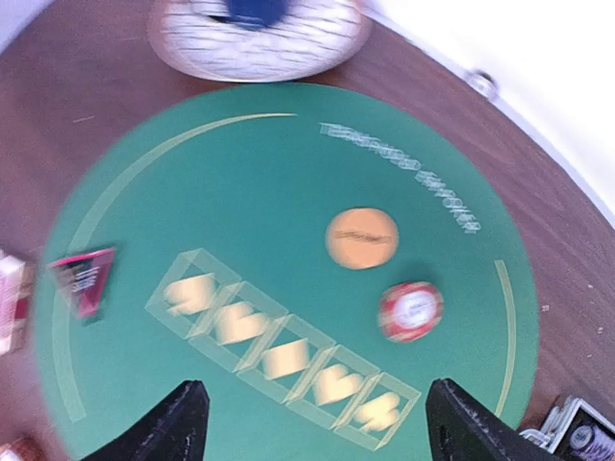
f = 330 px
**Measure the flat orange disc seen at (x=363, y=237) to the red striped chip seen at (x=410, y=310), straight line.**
approximately 7.1 centimetres

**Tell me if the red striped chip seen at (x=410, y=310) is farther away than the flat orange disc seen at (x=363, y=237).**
no

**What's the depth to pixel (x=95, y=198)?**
approximately 25.3 centimetres

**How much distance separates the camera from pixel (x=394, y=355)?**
approximately 24.9 centimetres

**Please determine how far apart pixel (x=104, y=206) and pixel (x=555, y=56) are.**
approximately 45.1 centimetres

